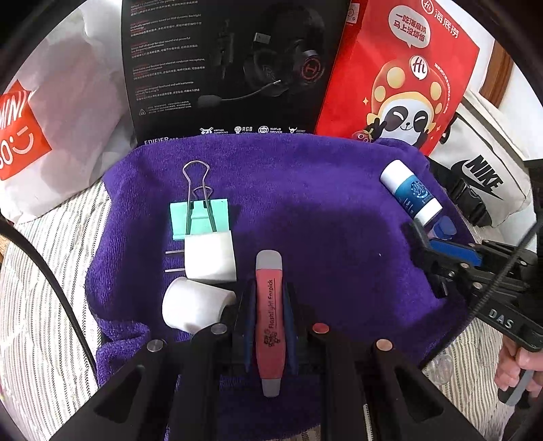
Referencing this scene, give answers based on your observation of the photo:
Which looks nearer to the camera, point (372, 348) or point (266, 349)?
point (372, 348)

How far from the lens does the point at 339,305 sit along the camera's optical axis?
0.131m

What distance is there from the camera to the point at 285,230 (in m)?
0.158

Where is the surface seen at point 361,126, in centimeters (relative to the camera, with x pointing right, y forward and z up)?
(11.0, 20.3, 12.9)

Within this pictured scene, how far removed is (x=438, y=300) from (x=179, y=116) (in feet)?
1.021

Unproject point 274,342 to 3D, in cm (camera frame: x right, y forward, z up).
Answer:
(0.4, 10.2, -5.8)

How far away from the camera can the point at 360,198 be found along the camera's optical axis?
0.192 meters

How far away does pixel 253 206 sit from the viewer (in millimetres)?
167

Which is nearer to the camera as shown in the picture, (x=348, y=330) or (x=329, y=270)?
(x=348, y=330)

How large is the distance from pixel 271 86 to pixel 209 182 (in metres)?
0.116

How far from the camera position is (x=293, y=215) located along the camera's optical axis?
0.549ft

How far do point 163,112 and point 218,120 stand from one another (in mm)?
59

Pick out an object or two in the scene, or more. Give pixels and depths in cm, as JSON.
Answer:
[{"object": "white plug adapter", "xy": [210, 258], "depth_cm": 11.1}, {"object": "mint binder clip", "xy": [198, 217], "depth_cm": 13.7}, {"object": "red ear-pick case", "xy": [269, 315], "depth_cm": 11.0}, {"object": "purple towel", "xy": [305, 190], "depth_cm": 18.5}, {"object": "white cylinder", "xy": [193, 305], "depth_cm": 9.3}]

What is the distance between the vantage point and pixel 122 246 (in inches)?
4.04

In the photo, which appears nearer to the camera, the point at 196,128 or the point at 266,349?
the point at 266,349

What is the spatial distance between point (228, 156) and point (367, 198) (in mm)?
142

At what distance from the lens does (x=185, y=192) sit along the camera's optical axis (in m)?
0.163

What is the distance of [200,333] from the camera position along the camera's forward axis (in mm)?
74
